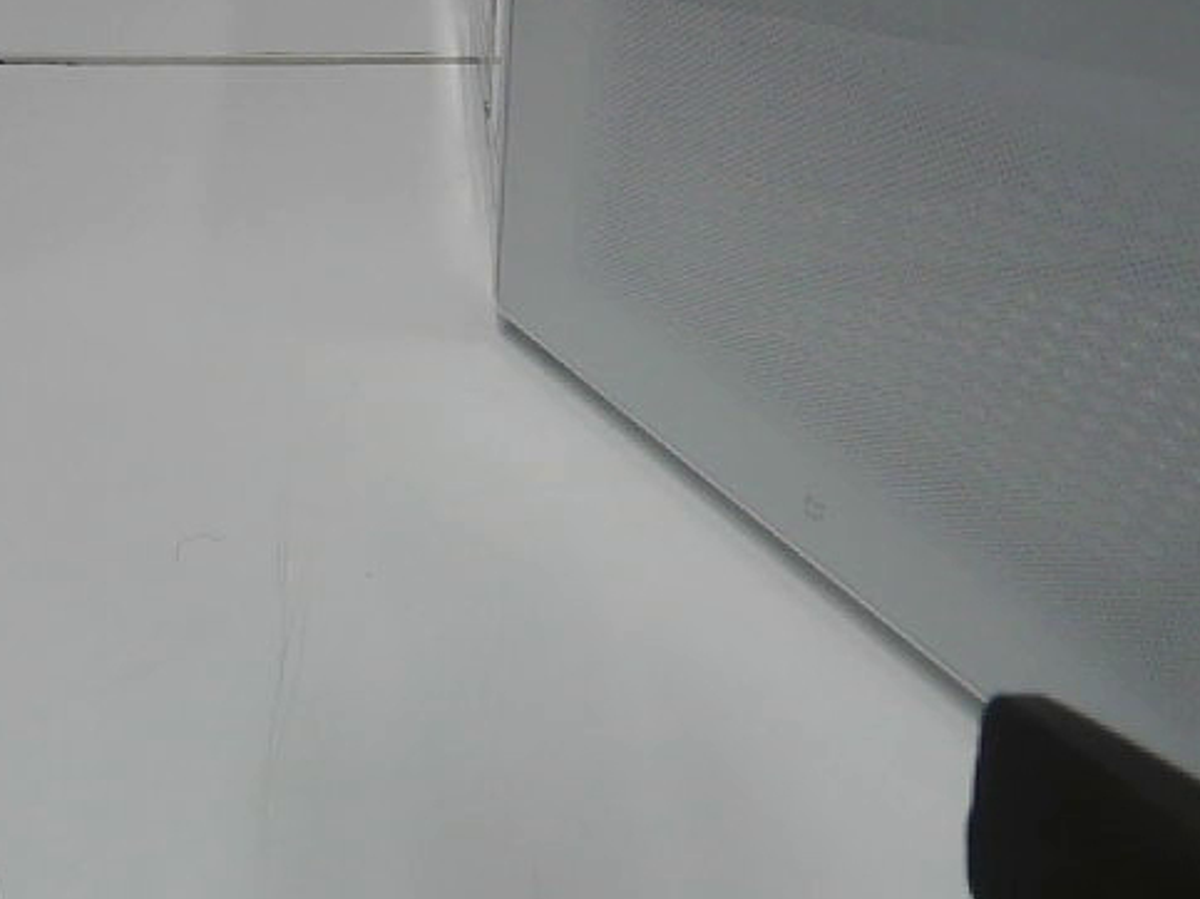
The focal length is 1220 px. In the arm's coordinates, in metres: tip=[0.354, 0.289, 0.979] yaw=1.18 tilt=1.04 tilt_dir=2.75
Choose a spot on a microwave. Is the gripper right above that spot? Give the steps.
Microwave: at (908, 239)
Where the gripper would land: below the image
Offset right in the image: about 0.127 m
Offset up in the image: about 0.234 m
Image right, in the arm's axes = (cos(yaw), sin(yaw)) = (cos(1.18), sin(1.18)) = (0.381, 0.925)
Image up, in the arm's axes = (-sin(yaw), cos(yaw)) = (-0.925, 0.381)
Move = offset right * image right + offset up * image up = 0.127 * (0.381, 0.925) + 0.234 * (-0.925, 0.381) = (-0.168, 0.207) m
New position = tip + move = (0.354, 0.289) + (-0.168, 0.207) = (0.186, 0.496) m
Length of the move = sqrt((-0.168)^2 + 0.207^2) = 0.267 m
Lined up (within 0.02 m)? 0.267 >= 0.02, so no
